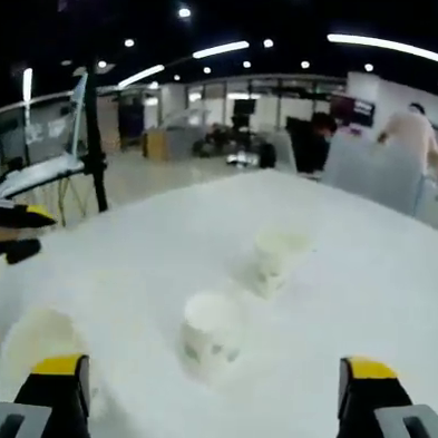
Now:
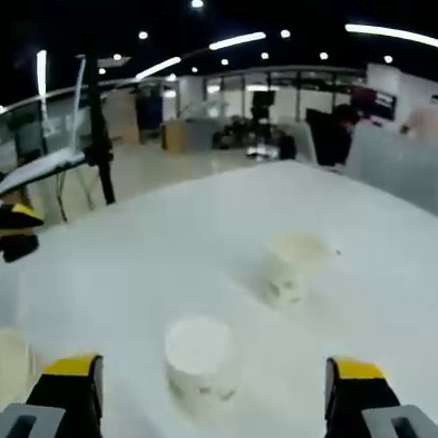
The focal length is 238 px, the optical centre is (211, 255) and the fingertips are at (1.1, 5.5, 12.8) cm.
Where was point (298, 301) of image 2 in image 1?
[282, 287]
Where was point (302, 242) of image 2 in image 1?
[287, 236]
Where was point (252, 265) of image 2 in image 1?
[241, 260]
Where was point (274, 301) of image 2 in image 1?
[262, 288]
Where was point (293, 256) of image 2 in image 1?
[279, 248]
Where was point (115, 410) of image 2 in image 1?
[126, 385]
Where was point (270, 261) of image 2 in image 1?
[257, 254]
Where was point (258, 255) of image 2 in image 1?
[246, 251]
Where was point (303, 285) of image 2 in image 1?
[287, 275]
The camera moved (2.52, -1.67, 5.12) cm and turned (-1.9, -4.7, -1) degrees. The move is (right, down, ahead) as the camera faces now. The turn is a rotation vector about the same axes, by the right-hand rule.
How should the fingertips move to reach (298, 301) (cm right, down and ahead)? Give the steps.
Match in image 1: (282, 287)
Lens distortion: small
Corrected for the turn = (282, 287) rotated by (1.9, 4.7, 1) degrees = (303, 281)
Shift in y = 281 - 301 = -20 px
Pixels from centre = 281 - 255 = 26 px
Depth = (focal length * move down - pixels from centre * move ahead) / shift = (238 * (-1.67) - 26 * 5.12) / (-20) = (-397.46 - 133.12) / (-20) = -530.58 / (-20) = 26.5 cm
Right of the camera ≈ 10.3 cm
Down from the camera ≈ 5.4 cm
From the fingertips = (right, down, depth) - fingertips = (10.3, 5.4, 26.5) - (1.1, 5.5, 12.8) = (9.2, -0.1, 13.7) cm
Between the fingers? no
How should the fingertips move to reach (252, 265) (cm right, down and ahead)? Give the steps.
Match in image 1: (241, 260)
Lens distortion: too large to triangulate
Depth by eye ≈ 35.9 cm
Right of the camera = (x - centre x) * depth / focal length = (252 - 211) * 35.9 / 238 = 6.2 cm
Down from the camera = (y - centre y) * depth / focal length = (265 - 255) * 35.9 / 238 = 1.5 cm
From the fingertips = (right, down, depth) - fingertips = (6.2, 1.5, 35.9) - (1.1, 5.5, 12.8) = (5.1, -4.0, 23.1) cm
Between the fingers? no
